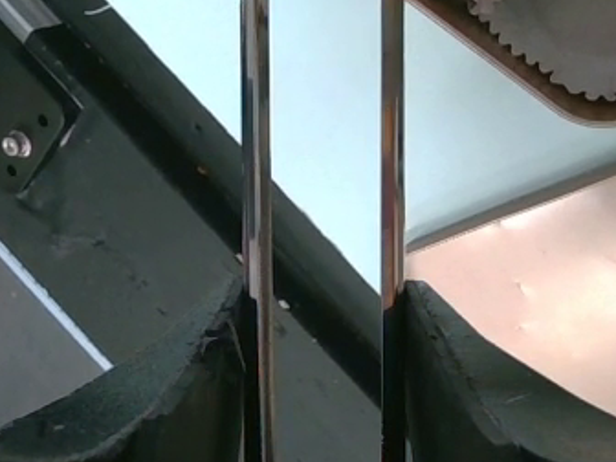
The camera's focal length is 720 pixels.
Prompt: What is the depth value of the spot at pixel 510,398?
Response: That's 8.4 centimeters.

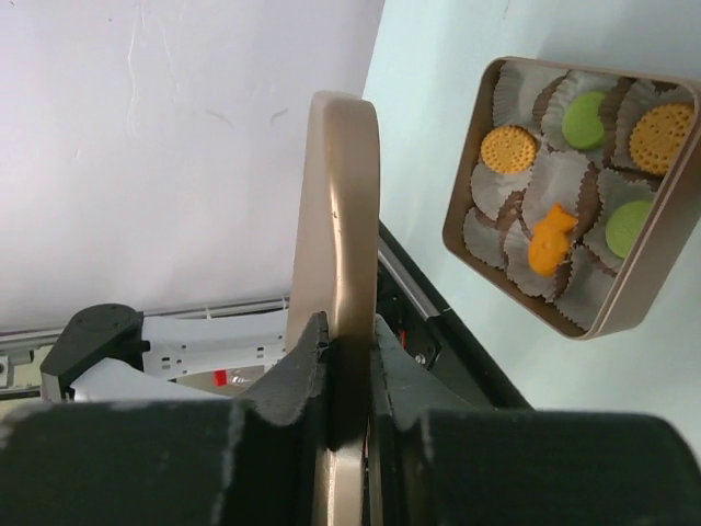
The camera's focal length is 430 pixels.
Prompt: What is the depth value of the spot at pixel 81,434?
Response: That's 3.3 centimeters.

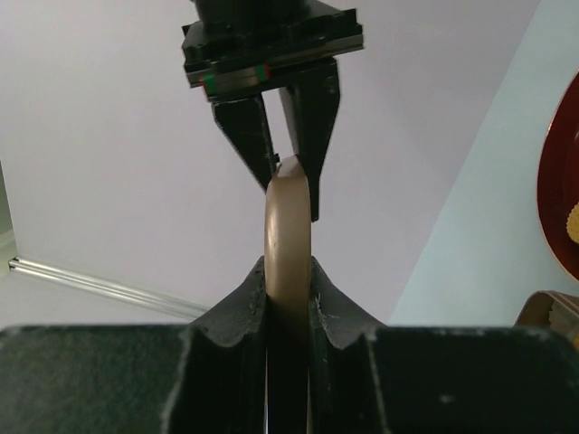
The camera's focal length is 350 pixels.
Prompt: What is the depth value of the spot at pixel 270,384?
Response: That's 10.0 centimeters.

